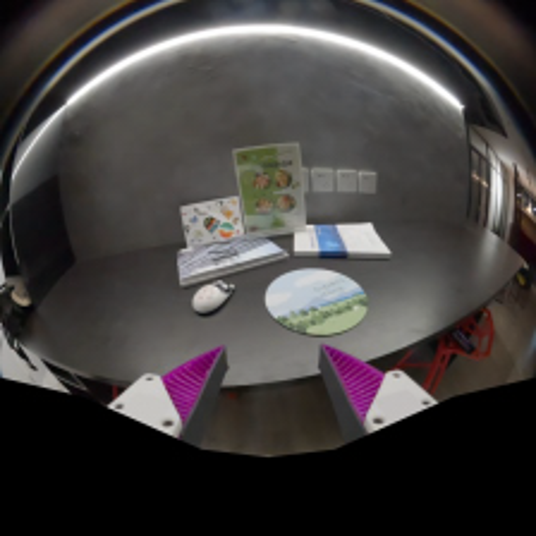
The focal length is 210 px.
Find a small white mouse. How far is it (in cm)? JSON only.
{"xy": [211, 297], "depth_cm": 40.6}
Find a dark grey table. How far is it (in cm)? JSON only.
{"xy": [144, 307], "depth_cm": 42.6}
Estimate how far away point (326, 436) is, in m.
0.806
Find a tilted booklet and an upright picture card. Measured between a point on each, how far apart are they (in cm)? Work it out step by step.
Tilted booklet: pixel (226, 257), depth ≈ 60.0 cm
Upright picture card: pixel (269, 185), depth ≈ 64.9 cm
Difference across the image ≈ 26.9 cm
Depth difference = 64.9 - 60.0 = 4.9 cm
Straight-line distance = √(difference across the image² + depth difference²) = √(26.9² + 4.9²) = 27.3 cm
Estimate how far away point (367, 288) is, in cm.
44.1
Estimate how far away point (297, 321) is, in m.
0.368
